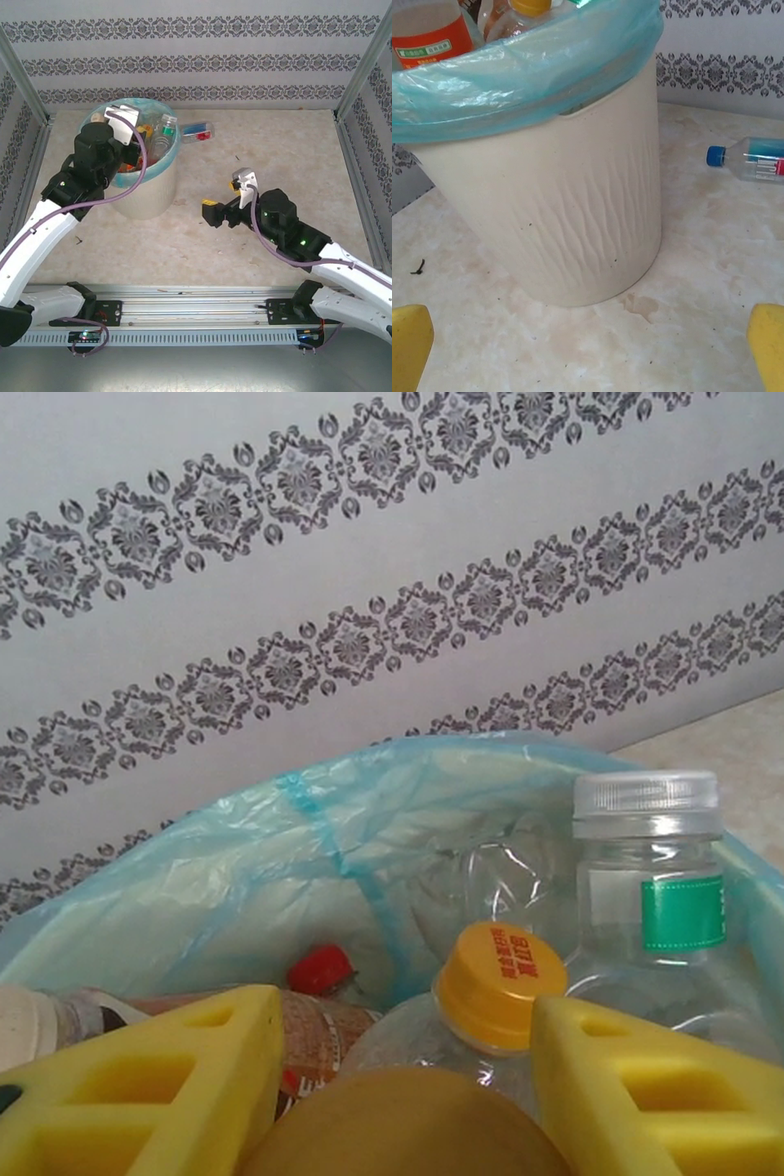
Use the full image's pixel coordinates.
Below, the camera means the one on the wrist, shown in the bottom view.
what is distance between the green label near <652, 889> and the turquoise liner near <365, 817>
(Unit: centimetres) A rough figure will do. Just about 13 centimetres.
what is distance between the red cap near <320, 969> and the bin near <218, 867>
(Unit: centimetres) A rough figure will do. Just about 7 centimetres.
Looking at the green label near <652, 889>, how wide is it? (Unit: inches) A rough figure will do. roughly 1 inch
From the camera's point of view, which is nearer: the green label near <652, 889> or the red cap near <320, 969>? The green label, it seems.
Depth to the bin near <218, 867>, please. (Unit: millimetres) Its depth is about 263 millimetres.
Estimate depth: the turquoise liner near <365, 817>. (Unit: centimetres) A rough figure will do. 27 centimetres.
